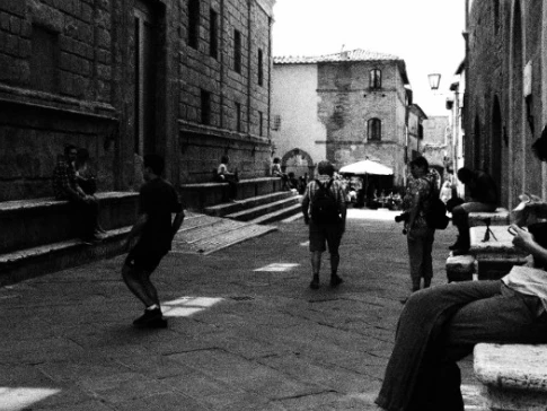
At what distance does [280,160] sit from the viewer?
44.4m

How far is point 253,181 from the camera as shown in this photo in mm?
24191

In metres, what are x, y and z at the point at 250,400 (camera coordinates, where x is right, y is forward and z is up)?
(-0.13, 4.51, -1.09)

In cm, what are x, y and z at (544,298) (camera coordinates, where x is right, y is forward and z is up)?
(91, 274, -31)

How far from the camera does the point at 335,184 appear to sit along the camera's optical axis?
9.14 m

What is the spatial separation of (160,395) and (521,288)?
244 cm

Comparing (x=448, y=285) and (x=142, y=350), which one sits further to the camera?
(x=142, y=350)

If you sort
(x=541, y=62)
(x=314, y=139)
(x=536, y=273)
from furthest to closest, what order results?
(x=314, y=139) → (x=541, y=62) → (x=536, y=273)

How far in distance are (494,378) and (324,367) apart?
9.70 ft

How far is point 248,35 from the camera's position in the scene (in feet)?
81.6

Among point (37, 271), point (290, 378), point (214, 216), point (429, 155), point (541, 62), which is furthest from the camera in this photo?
point (429, 155)

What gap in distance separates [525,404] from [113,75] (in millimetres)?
12113

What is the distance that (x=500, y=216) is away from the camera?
27.5 feet

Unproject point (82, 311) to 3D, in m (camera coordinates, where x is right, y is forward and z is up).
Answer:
(-1.76, 7.31, -0.97)

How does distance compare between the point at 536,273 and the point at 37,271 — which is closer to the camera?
the point at 536,273

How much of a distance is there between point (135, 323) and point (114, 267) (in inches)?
172

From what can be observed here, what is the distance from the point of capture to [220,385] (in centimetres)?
481

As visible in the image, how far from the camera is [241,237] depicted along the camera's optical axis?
1577cm

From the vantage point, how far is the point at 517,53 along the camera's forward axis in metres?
8.75

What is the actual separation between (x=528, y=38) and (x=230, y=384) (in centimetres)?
442

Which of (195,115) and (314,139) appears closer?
(195,115)

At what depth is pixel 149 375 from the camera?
196 inches

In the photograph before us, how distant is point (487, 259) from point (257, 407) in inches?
98.4
